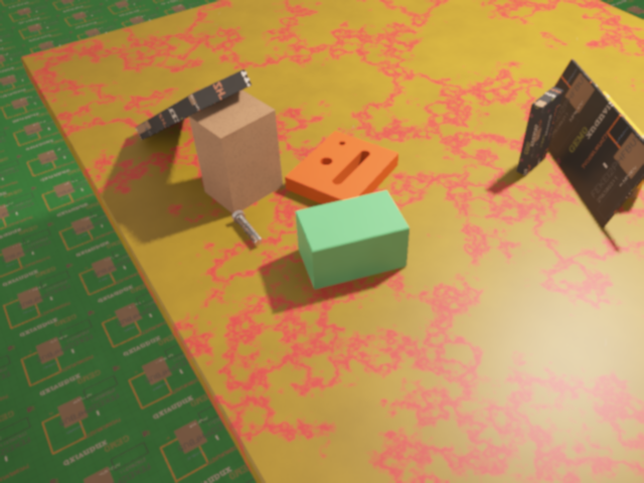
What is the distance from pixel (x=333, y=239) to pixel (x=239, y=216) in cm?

12.3

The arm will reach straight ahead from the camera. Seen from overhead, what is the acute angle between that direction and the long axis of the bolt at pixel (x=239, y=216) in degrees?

29

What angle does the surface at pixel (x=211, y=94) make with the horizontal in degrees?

54

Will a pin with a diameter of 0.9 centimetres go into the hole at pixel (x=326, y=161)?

Yes.

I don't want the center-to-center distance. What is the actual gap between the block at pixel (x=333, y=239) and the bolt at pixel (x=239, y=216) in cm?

3.4

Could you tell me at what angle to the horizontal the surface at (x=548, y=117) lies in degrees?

90

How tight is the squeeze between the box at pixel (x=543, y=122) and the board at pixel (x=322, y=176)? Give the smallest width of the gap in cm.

12.2

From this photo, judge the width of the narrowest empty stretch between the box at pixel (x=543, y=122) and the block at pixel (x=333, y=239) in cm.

16.2

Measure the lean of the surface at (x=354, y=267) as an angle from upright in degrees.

0

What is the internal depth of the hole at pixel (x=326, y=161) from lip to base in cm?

0.8

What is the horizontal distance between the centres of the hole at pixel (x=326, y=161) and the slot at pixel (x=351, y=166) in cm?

2.8

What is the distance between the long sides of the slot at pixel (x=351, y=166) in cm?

1.1

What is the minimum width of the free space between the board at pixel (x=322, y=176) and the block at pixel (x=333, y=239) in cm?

2.7

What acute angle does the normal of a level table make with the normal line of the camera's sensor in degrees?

45

